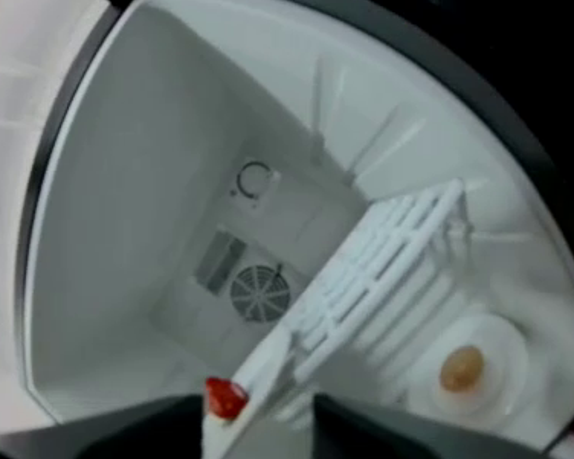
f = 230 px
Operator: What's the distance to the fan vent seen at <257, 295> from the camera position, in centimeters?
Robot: around 29.4 cm
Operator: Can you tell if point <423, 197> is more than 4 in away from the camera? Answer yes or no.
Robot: yes
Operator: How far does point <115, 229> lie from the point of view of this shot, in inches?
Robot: around 6.8 in
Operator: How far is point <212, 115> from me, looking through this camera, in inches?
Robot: around 8.3 in
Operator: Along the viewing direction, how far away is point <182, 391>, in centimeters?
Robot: around 24.8 cm
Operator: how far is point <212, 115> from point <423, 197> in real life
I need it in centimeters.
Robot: around 18.8 cm
